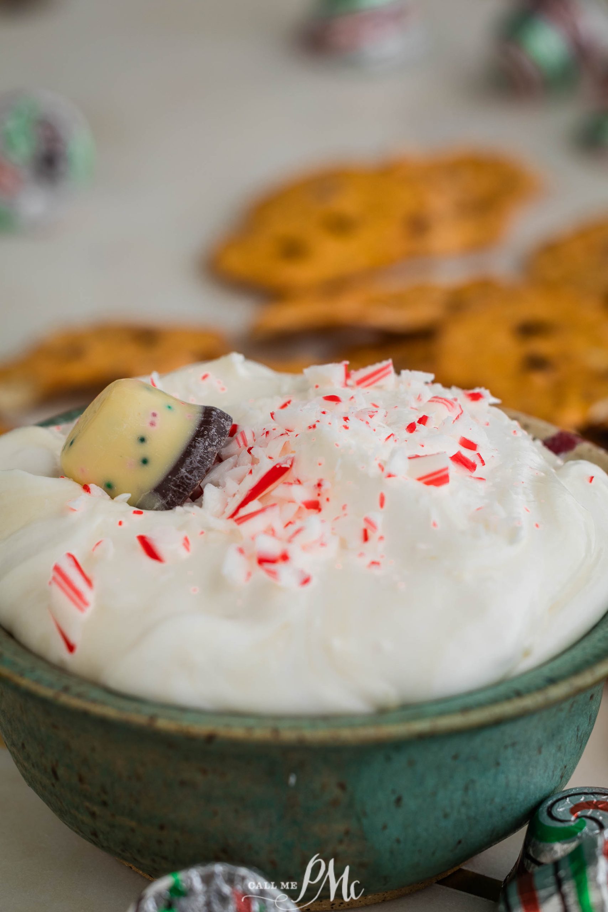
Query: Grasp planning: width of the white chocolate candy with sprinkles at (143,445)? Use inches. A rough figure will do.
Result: 1 inch
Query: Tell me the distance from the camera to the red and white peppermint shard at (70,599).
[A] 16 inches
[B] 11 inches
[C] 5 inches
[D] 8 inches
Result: [D]
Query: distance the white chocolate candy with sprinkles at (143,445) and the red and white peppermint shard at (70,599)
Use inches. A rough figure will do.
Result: 1 inch
